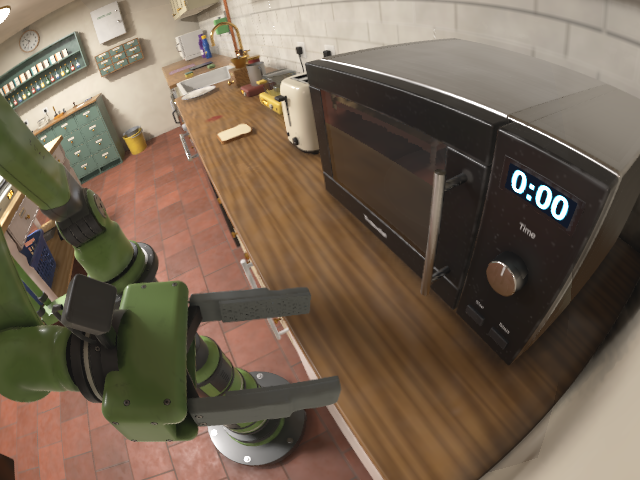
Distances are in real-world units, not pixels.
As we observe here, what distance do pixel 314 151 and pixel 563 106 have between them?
0.634 meters

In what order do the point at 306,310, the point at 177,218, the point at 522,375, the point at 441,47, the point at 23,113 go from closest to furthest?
the point at 306,310 < the point at 522,375 < the point at 441,47 < the point at 177,218 < the point at 23,113

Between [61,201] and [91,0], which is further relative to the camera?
[91,0]

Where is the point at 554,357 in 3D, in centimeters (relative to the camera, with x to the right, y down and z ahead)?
(32.6, 16.3, 34.5)

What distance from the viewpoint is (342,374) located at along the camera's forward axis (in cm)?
39.5

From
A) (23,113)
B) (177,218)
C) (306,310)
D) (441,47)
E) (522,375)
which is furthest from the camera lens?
(23,113)

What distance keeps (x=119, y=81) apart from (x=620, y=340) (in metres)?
4.757

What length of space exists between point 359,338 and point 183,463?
1.182 meters

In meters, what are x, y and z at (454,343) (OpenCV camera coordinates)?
(0.184, 0.141, 0.399)

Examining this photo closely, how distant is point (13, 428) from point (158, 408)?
228.1 centimetres

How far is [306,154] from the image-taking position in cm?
84.4

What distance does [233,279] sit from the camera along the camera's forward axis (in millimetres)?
1785

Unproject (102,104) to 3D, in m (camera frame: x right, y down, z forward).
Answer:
(-2.786, -1.736, 3.220)

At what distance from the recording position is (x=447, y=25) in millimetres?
641

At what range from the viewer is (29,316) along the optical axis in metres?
0.165

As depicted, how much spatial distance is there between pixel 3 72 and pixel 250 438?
490.2 cm

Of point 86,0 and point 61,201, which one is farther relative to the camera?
point 86,0

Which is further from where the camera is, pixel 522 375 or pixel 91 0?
pixel 91 0

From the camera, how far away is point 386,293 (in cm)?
48.0

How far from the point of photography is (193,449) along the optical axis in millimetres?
1086

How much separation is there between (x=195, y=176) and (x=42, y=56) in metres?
2.900

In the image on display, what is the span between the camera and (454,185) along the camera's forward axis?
0.954 ft

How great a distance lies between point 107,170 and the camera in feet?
11.359
